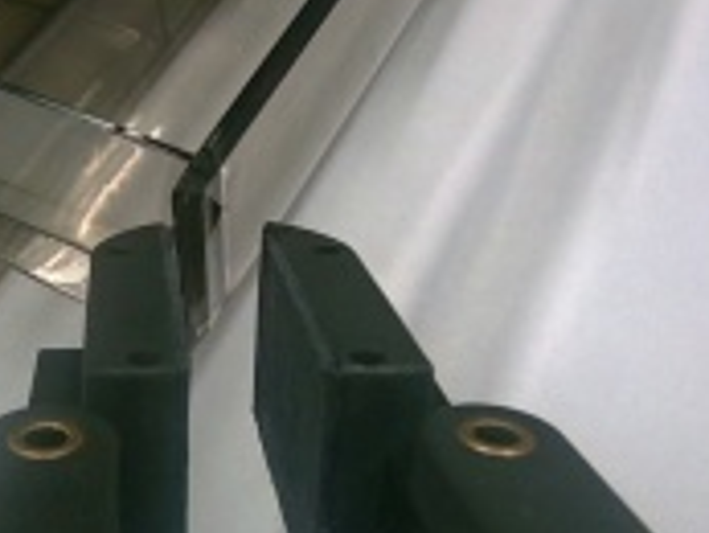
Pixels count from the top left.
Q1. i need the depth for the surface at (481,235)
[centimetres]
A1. Roughly 16.8 cm.

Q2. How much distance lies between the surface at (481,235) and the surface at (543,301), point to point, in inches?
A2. Roughly 0.6 in in a straight line.

